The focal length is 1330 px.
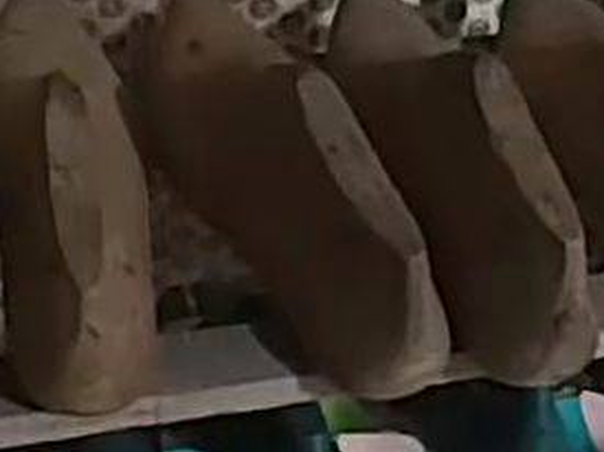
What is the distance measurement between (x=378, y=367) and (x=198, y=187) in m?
0.126

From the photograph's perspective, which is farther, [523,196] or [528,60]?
[528,60]

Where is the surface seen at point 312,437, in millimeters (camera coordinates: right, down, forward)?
(5, 91, 571)

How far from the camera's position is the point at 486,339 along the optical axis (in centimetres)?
50.6

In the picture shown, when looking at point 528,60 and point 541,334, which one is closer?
point 541,334

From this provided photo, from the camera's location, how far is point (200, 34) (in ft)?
2.031

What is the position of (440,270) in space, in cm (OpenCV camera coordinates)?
(5.3, 1.7, 51.8)

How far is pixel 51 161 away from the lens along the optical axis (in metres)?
0.473

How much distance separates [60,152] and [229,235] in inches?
3.86

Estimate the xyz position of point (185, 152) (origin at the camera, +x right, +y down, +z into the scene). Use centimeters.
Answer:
(-5.0, -3.1, 57.0)

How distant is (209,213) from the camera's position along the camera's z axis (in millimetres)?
558

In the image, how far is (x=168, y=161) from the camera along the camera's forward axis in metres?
0.581

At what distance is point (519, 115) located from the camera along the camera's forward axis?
1.690 ft

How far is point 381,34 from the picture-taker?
2.048 feet

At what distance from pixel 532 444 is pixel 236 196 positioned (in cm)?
18.0

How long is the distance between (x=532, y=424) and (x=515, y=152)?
15.4 cm

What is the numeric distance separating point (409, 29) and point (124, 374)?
242 millimetres

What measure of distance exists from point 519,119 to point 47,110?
0.177 meters

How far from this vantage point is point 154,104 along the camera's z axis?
60.0cm

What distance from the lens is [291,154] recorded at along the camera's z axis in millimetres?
504
